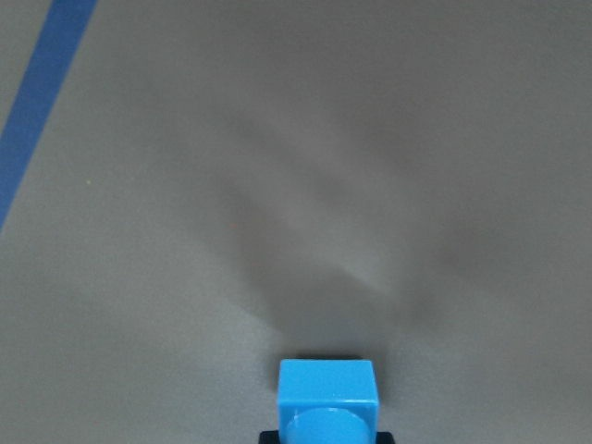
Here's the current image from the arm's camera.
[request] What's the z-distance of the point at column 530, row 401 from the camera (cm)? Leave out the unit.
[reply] 17.6
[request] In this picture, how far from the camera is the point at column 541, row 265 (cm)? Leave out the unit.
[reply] 15.5
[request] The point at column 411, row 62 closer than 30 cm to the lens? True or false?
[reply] True
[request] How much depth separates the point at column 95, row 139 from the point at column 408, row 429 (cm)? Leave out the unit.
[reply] 3.7
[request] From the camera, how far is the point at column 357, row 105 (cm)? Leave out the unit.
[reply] 13.9
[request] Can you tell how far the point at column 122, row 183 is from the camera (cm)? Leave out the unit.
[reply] 15.3
